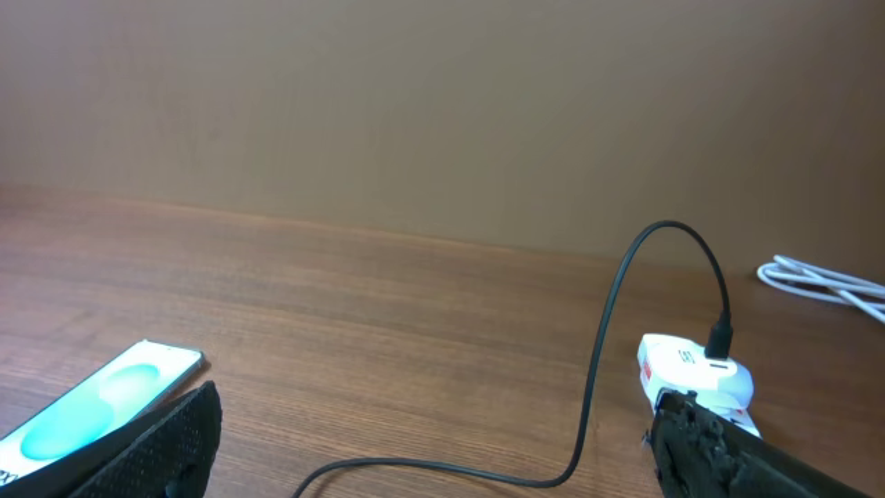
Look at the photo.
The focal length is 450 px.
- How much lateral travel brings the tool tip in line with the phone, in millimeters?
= left by 234
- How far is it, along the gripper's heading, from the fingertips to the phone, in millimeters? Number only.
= 189
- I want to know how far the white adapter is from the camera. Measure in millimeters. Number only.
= 321
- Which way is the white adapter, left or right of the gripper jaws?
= right
